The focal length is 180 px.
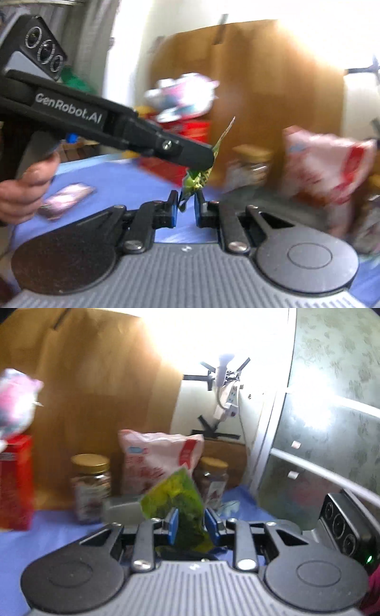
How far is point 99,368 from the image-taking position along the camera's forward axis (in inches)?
13.62

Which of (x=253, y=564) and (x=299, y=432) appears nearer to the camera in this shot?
(x=253, y=564)

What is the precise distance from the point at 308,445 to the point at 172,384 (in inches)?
19.94

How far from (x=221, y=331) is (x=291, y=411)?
0.396 metres

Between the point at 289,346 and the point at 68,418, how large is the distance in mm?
827

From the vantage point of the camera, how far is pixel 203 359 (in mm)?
478

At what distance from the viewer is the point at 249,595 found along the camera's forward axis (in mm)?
40

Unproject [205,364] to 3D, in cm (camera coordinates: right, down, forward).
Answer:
(4.6, -30.2, 48.3)

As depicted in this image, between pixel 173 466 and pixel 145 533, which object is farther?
pixel 173 466

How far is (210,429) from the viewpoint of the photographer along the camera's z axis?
0.569 m

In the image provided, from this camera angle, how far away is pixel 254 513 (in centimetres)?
56.2

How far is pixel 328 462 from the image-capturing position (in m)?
0.473

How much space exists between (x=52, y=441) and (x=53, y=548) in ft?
0.825

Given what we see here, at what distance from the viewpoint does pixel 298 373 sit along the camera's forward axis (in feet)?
1.777

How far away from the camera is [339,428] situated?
43.6cm

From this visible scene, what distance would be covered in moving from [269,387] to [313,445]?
1.003 feet

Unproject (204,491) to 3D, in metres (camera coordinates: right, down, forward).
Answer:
(0.041, 0.086, 0.514)

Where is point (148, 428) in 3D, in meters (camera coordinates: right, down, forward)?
(-0.110, -0.089, 0.456)

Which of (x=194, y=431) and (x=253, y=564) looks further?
(x=194, y=431)

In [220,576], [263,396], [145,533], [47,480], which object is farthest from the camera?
[263,396]

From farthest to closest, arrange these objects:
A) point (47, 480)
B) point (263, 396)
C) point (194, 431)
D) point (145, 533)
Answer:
point (263, 396) > point (194, 431) > point (47, 480) > point (145, 533)

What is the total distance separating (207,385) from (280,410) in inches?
12.88

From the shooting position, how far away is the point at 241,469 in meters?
0.718
